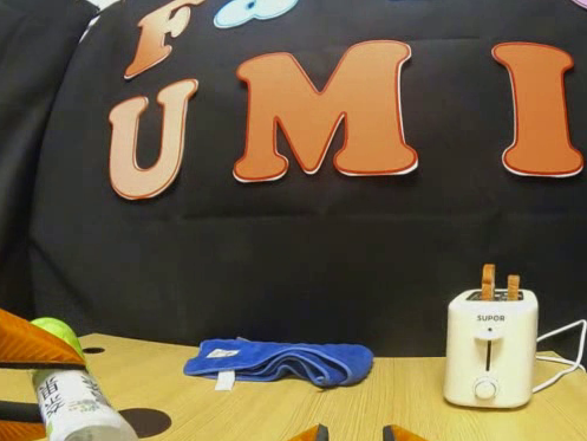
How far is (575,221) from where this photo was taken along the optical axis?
0.525 m

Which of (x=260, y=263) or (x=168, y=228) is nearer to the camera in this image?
(x=260, y=263)

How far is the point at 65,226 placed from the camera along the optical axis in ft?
3.302

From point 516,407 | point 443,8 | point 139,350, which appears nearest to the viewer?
point 516,407

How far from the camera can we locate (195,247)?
0.831 m

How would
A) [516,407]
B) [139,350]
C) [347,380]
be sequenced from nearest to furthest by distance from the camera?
1. [516,407]
2. [347,380]
3. [139,350]

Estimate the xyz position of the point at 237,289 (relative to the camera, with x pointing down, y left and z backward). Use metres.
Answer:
(0.163, 0.121, -0.789)

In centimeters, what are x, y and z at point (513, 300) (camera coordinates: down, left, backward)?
(11.3, -28.2, -41.8)

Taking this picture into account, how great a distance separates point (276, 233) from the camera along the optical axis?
76.0 cm

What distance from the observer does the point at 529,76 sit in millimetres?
558

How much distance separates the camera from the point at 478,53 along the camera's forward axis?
23.88 inches

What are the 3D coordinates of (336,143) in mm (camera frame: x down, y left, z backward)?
(-172, -80, -727)

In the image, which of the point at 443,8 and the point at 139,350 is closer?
the point at 443,8

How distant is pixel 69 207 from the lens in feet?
3.319

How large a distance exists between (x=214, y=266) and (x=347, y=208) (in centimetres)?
32.6

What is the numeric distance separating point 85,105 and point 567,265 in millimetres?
1362

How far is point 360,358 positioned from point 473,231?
33.1 centimetres

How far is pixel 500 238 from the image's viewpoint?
590 millimetres

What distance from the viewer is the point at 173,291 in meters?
0.848

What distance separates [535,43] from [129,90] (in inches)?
40.27

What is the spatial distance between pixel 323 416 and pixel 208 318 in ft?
1.436

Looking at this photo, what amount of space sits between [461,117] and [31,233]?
125.1 centimetres
